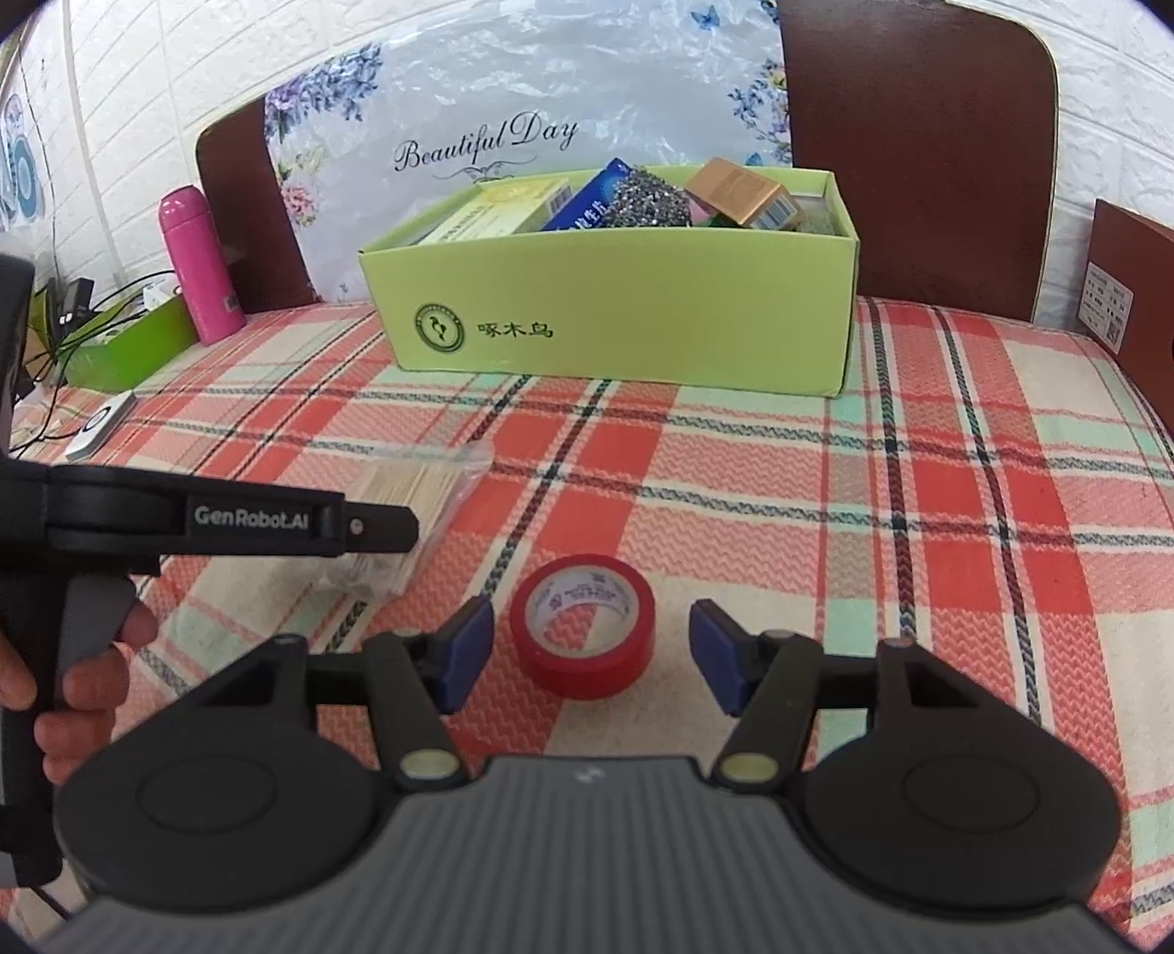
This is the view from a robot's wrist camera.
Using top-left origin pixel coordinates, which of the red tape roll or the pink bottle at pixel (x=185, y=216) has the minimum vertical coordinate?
the pink bottle
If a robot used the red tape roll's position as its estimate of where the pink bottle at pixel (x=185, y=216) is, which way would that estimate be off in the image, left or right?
right
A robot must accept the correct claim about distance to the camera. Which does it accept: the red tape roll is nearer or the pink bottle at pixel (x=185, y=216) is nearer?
the red tape roll is nearer
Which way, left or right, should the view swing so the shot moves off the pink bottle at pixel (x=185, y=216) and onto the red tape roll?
right
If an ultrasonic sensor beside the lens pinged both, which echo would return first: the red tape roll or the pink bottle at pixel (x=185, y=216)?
the red tape roll
